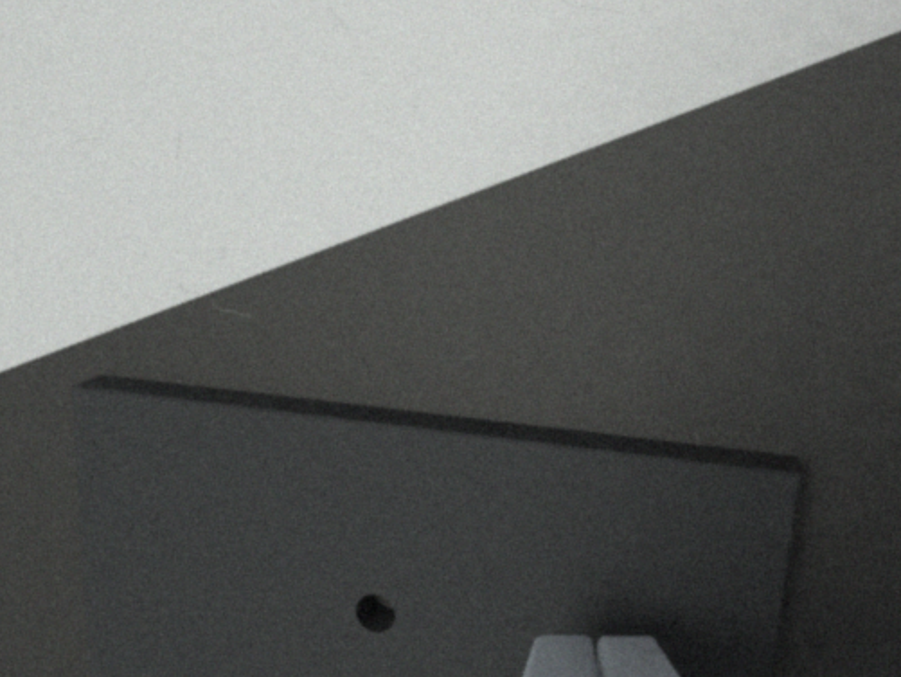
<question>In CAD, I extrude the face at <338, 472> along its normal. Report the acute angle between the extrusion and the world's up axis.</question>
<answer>0 deg.</answer>
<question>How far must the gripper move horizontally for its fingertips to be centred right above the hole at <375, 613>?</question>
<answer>4cm.</answer>
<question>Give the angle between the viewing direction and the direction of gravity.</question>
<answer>19 deg.</answer>
